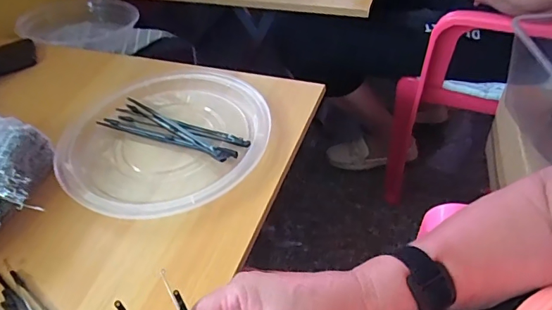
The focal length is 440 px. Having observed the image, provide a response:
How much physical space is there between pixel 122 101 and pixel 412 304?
422 millimetres

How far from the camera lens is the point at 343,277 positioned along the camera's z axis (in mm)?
314

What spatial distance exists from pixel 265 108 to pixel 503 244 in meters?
0.29

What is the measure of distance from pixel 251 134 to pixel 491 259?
0.27 metres

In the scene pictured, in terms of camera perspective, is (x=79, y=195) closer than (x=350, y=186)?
Yes

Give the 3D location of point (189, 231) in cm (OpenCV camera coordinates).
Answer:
(-8.4, 7.4, 42.7)

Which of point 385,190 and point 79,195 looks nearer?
point 79,195

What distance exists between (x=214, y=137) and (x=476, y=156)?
2.974 ft

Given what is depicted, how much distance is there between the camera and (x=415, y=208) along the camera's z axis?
104.8 cm

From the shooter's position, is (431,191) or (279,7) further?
(431,191)

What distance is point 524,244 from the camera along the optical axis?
0.33m

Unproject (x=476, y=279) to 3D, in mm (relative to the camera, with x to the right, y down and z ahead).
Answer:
(147, 91, 326)

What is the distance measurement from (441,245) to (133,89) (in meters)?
0.42

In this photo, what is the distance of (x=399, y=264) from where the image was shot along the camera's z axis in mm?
315

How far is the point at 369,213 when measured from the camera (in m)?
1.06

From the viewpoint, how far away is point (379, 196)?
1.08 m

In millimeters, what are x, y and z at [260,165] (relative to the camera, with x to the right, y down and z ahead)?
(-17, 11, 467)

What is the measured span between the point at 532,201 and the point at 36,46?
2.307 ft

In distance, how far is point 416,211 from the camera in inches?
41.04

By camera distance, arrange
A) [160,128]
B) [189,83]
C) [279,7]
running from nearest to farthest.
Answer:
[160,128], [189,83], [279,7]

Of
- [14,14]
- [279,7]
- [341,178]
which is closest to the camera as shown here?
[279,7]

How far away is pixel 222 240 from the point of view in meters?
0.42

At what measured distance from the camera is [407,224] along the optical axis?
102.8 centimetres
